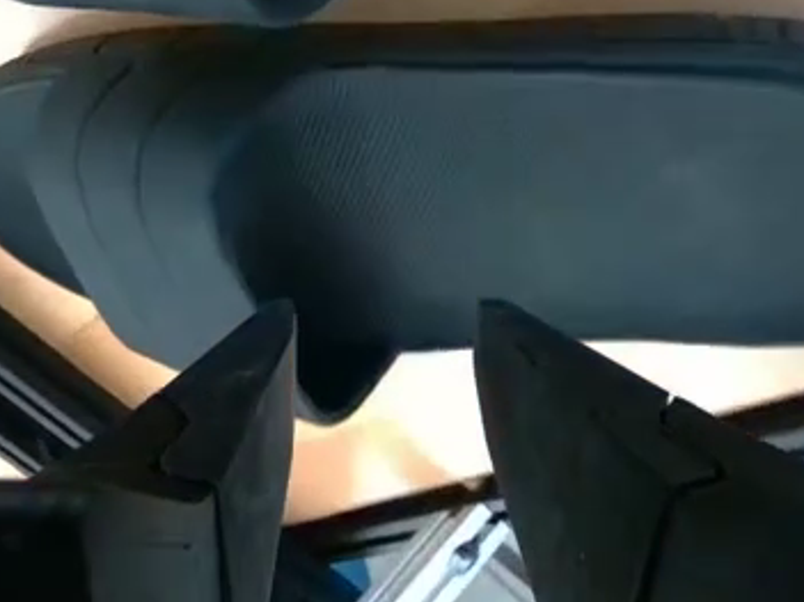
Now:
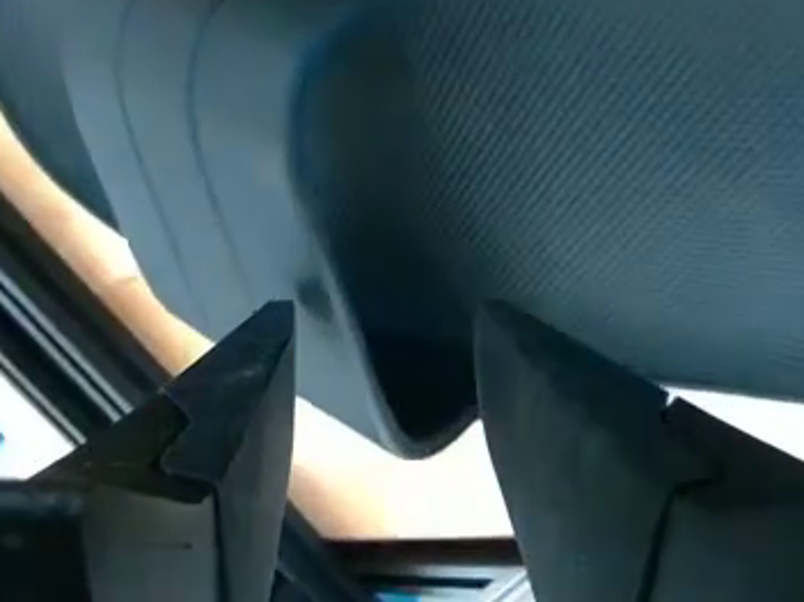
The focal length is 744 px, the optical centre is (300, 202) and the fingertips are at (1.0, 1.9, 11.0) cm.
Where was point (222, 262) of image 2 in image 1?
[168, 305]
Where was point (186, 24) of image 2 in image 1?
[122, 139]
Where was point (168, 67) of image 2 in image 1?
[112, 171]
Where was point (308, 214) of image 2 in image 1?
[234, 267]
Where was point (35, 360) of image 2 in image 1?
[2, 411]
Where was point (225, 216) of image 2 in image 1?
[167, 271]
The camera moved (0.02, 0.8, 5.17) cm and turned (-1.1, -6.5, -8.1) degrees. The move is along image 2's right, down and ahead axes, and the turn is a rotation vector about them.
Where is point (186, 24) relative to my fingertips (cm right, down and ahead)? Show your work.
In image 1: (122, 139)
Lens distortion: small
Corrected for the turn = (122, 139) rotated by (1.1, 6.5, 8.1) degrees = (220, 108)
Disparity in y = 108 - 24 = 84 px
Pixels from centre = 108 - 202 = -94 px
Depth = (focal length · move down - pixels from centre · move ahead) / disparity = (744 · 0.8 - (-94) · 5.17) / 84 = (595.2 - (-485.98)) / 84 = 1081.18 / 84 = 12.9 cm
Right of the camera = (x - centre x) · depth / focal length = (186 - 300) · 12.9 / 744 = -2.0 cm
Down from the camera = (y - centre y) · depth / focal length = (24 - 202) · 12.9 / 744 = -3.1 cm
Offset = (right, down, depth) - fingertips = (-2.0, -3.1, 12.9) - (1.0, 1.9, 11.0) = (-3.0, -5.0, 1.9) cm
Between the fingers? no
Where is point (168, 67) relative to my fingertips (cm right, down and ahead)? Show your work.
In image 1: (112, 171)
Lens distortion: small
Corrected for the turn = (112, 171) rotated by (1.1, 6.5, 8.1) degrees = (206, 138)
Disparity in y = 138 - 67 = 71 px
Pixels from centre = 138 - 202 = -64 px
Depth = (focal length · move down - pixels from centre · move ahead) / disparity = (744 · 0.8 - (-64) · 5.17) / 71 = (595.2 - (-330.88)) / 71 = 926.08 / 71 = 13.0 cm
Right of the camera = (x - centre x) · depth / focal length = (168 - 300) · 13.0 / 744 = -2.3 cm
Down from the camera = (y - centre y) · depth / focal length = (67 - 202) · 13.0 / 744 = -2.4 cm
Offset = (right, down, depth) - fingertips = (-2.3, -2.4, 13.0) - (1.0, 1.9, 11.0) = (-3.3, -4.3, 2.0) cm
Between the fingers? no
